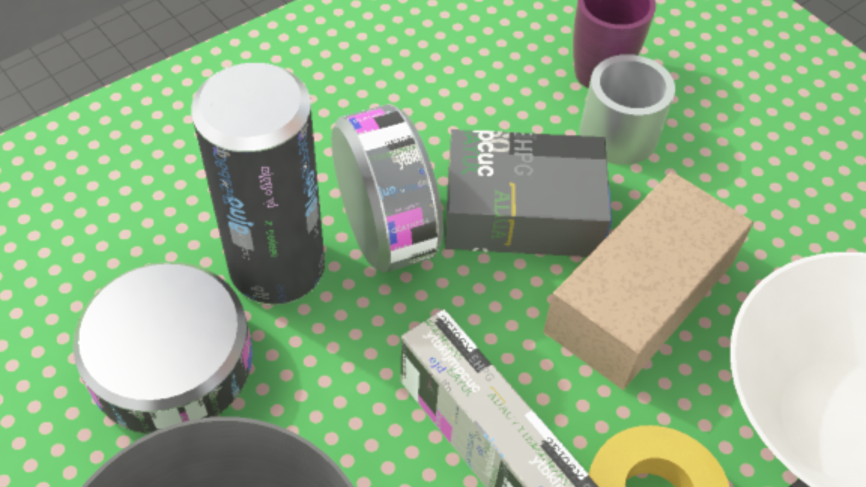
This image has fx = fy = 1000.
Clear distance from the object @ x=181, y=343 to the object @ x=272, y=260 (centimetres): 1.0
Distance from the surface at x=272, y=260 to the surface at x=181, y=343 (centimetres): 6.1
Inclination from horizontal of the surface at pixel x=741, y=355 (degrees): 55
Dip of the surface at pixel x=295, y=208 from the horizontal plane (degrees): 90
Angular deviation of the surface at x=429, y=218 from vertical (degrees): 25
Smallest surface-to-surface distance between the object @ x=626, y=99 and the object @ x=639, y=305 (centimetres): 3.8
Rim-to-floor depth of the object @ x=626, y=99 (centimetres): 3.7
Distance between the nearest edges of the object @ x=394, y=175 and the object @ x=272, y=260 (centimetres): 2.0
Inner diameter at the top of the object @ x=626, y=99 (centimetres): 3.8
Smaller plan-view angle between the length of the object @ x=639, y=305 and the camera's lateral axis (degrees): 49
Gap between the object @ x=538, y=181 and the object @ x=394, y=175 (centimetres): 1.0
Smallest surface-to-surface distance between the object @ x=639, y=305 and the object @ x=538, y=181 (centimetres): 0.6
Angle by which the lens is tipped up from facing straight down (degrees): 35
